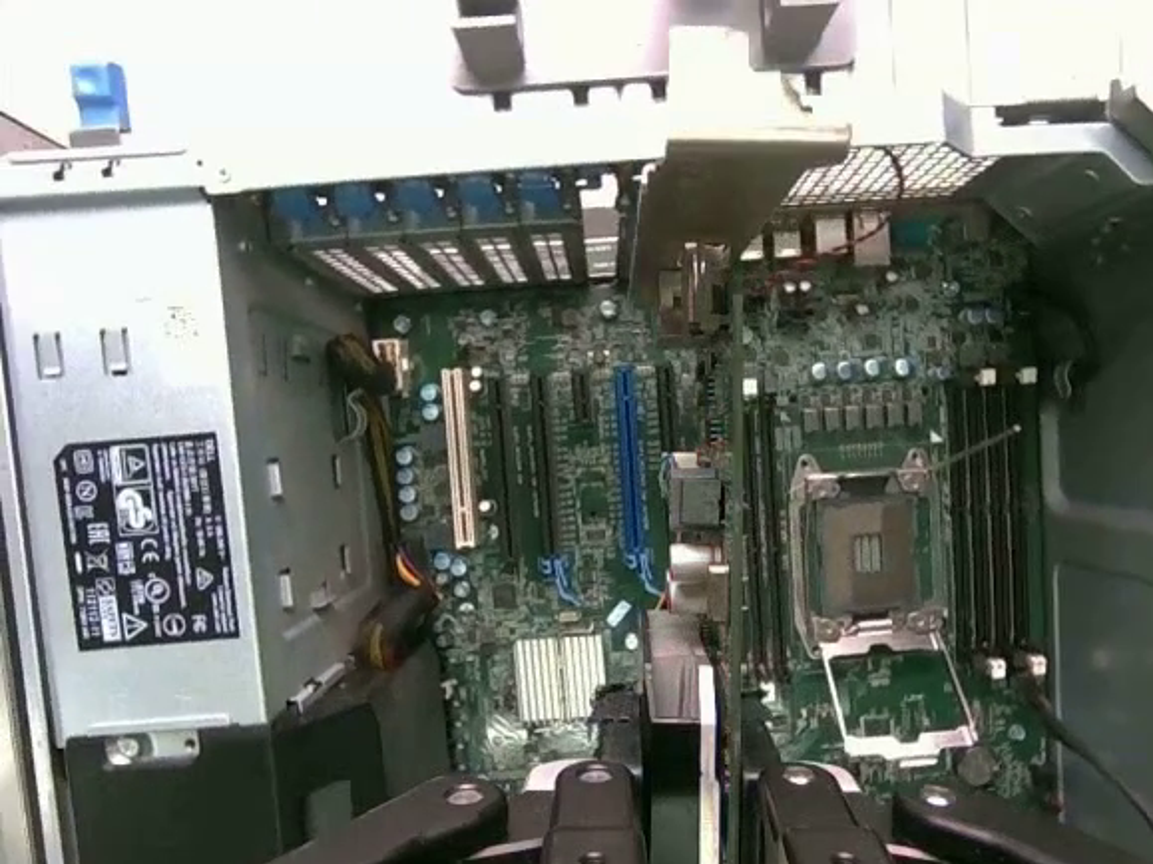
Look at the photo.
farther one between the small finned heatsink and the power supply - The small finned heatsink.
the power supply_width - 12 centimeters.
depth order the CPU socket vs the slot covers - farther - The CPU socket.
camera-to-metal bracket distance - 11 centimeters.
